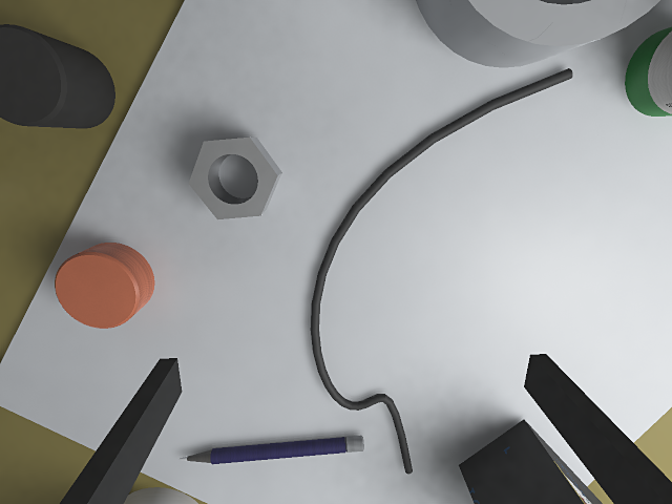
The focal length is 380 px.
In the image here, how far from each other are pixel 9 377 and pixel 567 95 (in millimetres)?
366

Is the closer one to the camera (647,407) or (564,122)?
(564,122)

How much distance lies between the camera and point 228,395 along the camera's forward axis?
0.25m

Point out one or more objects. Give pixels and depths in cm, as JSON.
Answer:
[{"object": "pen", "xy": [279, 450], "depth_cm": 25.1}, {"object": "nut", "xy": [212, 184], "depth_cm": 19.6}, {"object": "cylinder", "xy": [104, 285], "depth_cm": 20.2}]

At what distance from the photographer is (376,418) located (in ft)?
0.84

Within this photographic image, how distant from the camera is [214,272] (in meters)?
0.23

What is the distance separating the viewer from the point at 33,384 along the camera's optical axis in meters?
0.24

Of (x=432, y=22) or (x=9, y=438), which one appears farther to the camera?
(x=9, y=438)

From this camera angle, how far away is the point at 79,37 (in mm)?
191

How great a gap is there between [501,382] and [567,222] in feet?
0.36

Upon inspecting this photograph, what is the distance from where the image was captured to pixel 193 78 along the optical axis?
0.20 meters

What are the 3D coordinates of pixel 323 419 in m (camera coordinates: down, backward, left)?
(0.112, -0.256, 0.008)

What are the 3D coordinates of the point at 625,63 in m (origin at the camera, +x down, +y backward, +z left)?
(-0.097, -0.198, -0.150)

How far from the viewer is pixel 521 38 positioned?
150mm

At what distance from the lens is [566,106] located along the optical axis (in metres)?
0.20

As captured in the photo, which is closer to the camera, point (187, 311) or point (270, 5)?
point (270, 5)

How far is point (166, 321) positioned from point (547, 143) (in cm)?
24.1

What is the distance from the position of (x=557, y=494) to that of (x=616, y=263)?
0.14 m
